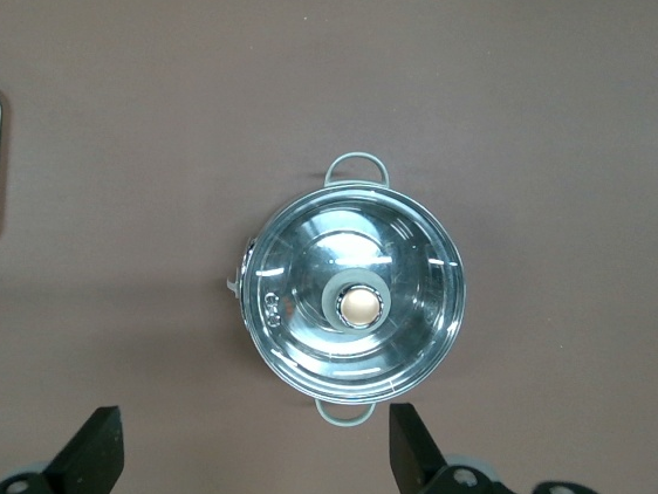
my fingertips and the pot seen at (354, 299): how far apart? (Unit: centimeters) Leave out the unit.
29.4
